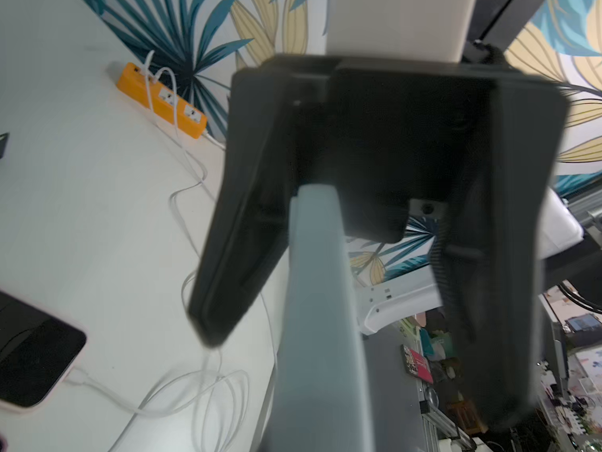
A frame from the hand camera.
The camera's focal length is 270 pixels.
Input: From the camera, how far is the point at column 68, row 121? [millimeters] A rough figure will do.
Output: 402 mm
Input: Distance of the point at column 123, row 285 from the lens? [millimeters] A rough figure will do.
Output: 353 mm
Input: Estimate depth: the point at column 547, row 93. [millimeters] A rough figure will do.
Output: 68 mm
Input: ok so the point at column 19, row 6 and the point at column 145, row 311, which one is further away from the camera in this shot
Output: the point at column 19, row 6
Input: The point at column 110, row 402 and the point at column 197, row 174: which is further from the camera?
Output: the point at column 197, row 174
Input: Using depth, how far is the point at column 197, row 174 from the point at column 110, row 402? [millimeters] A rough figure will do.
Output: 366 mm
